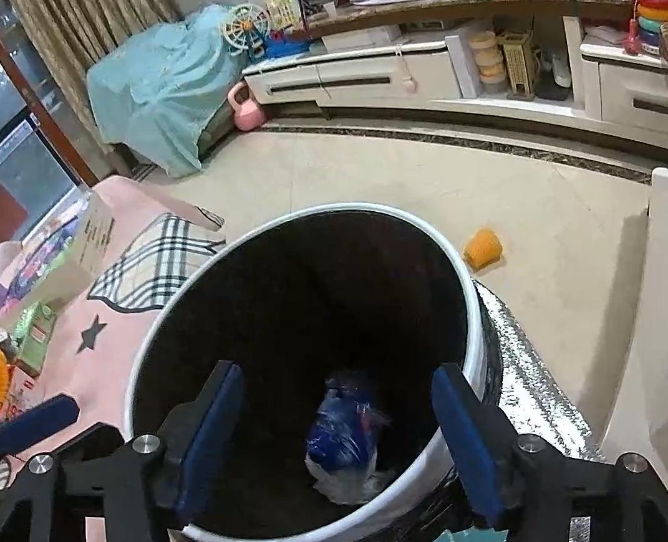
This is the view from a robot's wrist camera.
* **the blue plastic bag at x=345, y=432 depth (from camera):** 26.9 centimetres
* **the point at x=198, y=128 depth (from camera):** 171.8 centimetres
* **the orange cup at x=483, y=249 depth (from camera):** 77.9 centimetres
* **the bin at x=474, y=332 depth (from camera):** 13.8 centimetres
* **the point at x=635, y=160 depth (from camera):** 76.6 centimetres
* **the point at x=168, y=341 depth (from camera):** 23.3 centimetres
